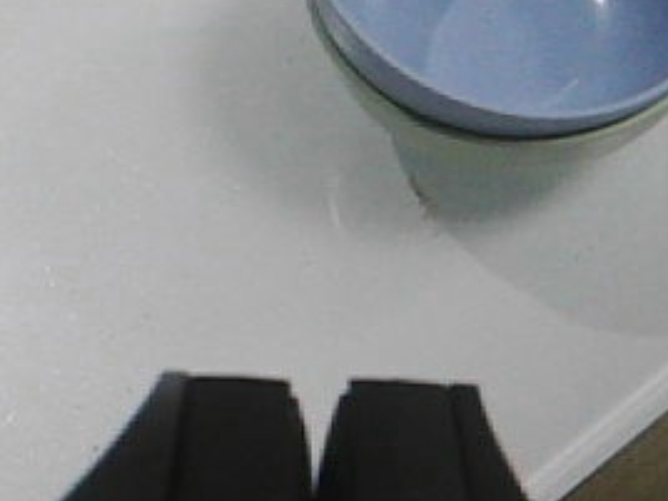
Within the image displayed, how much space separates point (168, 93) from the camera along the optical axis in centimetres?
42.7

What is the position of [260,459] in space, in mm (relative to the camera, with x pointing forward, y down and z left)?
(101, 17, 6)

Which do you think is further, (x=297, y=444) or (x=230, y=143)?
(x=230, y=143)

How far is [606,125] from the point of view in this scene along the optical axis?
34.5 cm

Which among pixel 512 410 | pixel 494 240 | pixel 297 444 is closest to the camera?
pixel 297 444

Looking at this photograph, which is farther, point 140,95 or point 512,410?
point 140,95

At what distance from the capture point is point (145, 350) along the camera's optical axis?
38.6 cm

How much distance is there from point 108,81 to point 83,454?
13.5 cm

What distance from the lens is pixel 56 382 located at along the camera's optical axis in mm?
383

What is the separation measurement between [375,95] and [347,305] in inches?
2.75

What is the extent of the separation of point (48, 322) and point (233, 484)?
306 millimetres

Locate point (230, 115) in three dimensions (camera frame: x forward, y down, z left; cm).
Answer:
(42.1, -4.7, 3.6)

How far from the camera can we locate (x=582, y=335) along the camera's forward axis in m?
0.381

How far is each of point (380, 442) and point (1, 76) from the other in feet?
1.184

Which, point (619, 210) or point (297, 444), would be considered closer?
point (297, 444)

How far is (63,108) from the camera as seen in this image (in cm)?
42.6

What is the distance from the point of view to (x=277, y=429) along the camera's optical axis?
0.106 meters

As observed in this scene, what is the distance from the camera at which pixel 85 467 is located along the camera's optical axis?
1.217 feet

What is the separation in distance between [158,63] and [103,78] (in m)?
0.020

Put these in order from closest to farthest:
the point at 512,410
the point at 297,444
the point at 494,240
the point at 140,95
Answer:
1. the point at 297,444
2. the point at 512,410
3. the point at 494,240
4. the point at 140,95

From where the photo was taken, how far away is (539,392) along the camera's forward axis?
37.4cm

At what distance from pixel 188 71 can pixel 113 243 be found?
0.071 m

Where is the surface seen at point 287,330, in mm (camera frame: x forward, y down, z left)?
(386, 25, 15)
